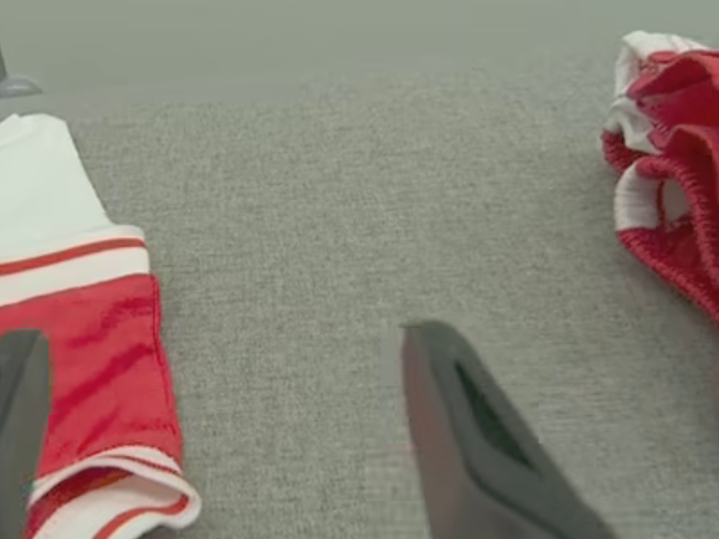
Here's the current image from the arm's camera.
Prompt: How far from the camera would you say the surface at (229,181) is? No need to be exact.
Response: It's 30 cm away.

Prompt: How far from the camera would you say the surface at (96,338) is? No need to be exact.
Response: It's 22 cm away.

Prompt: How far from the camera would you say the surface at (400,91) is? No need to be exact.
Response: It's 36 cm away.

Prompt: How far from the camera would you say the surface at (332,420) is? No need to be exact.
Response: It's 21 cm away.

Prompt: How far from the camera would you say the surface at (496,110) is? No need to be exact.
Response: It's 35 cm away.

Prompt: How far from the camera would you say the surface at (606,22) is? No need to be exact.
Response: It's 69 cm away.

